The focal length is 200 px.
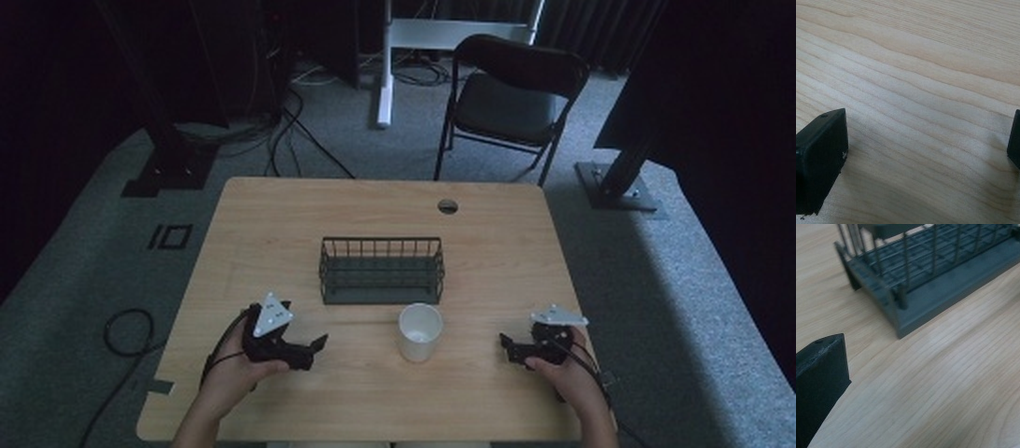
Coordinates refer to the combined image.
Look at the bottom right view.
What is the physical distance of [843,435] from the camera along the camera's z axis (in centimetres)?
14.9

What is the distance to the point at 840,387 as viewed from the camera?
0.277 ft

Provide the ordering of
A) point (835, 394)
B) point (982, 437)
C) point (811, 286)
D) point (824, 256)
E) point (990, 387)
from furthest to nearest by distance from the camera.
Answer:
1. point (824, 256)
2. point (811, 286)
3. point (990, 387)
4. point (982, 437)
5. point (835, 394)

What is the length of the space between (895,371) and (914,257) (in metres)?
0.136

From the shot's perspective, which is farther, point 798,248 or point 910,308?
point 798,248

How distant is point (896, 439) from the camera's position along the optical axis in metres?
0.143

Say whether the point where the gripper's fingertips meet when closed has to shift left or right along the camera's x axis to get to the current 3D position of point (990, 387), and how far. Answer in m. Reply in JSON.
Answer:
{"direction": "right", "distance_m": 0.047}

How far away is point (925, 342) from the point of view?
19.1 centimetres

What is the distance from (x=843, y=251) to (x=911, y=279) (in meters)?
0.069

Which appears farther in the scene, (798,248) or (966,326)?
(798,248)

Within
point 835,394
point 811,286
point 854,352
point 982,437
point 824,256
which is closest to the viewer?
point 835,394

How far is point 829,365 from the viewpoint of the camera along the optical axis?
0.252 feet

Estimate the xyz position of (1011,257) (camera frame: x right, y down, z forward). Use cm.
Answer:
(12.9, -9.8, 24.0)

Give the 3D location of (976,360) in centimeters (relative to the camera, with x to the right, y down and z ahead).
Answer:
(6.1, 2.2, 17.4)

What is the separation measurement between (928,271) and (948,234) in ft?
0.259

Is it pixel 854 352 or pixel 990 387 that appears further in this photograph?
pixel 854 352

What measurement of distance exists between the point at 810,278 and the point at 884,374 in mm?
172

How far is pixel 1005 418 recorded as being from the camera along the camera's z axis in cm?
14.3

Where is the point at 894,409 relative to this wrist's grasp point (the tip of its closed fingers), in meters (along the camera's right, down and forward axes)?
(-0.030, 0.048, 0.044)

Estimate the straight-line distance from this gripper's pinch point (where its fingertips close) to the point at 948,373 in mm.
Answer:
64

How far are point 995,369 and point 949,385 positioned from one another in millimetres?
43

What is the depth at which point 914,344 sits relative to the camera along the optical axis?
0.190m

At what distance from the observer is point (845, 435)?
0.149 metres

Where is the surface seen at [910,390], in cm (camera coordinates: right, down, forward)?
(0.2, 4.4, 16.4)

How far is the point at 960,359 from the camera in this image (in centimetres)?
17.6

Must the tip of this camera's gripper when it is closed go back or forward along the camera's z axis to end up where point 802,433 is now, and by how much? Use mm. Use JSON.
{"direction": "back", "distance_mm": 48}
